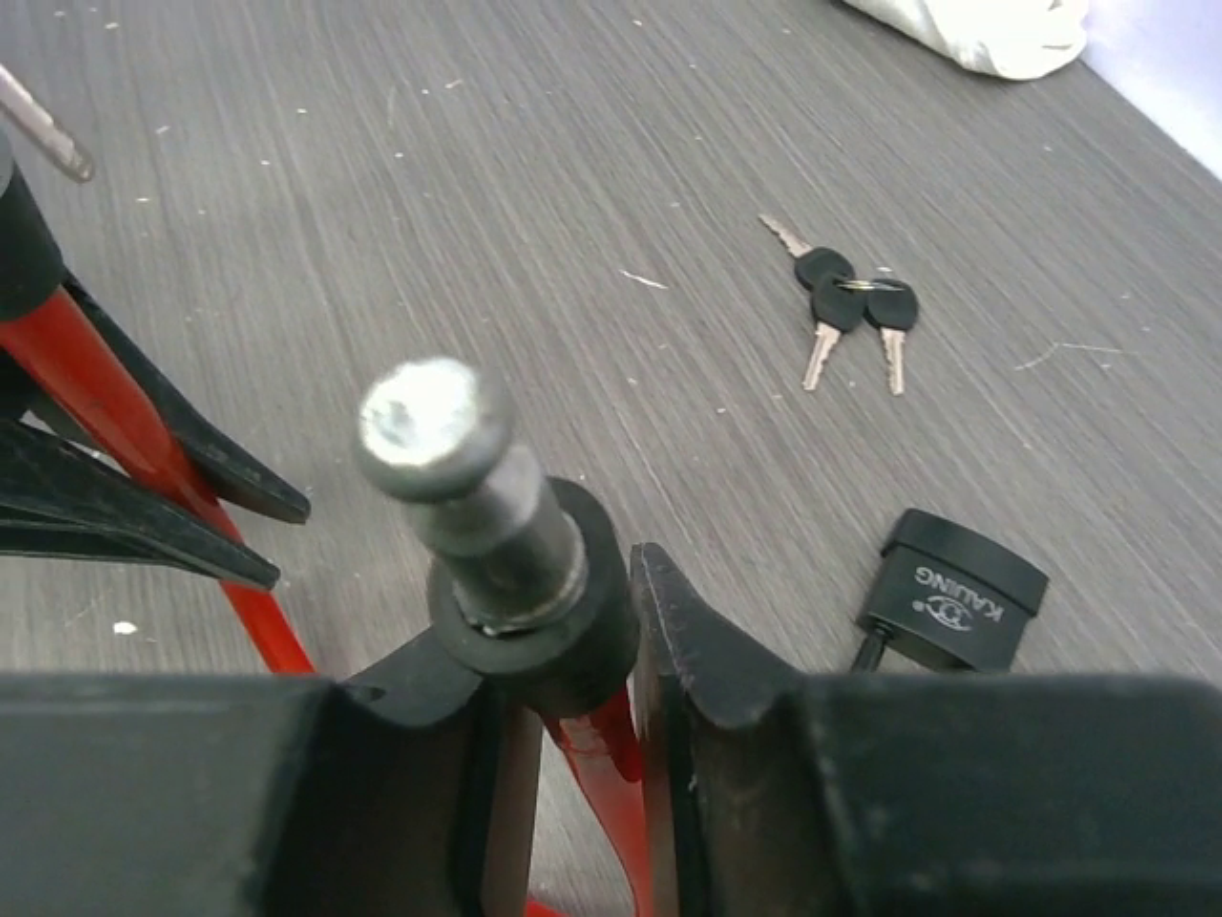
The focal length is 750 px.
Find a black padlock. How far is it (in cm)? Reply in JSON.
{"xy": [951, 600], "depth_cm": 26.8}
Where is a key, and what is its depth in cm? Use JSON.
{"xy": [892, 306], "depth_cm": 35.7}
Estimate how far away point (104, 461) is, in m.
0.175
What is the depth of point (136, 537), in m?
0.174
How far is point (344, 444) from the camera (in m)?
0.325
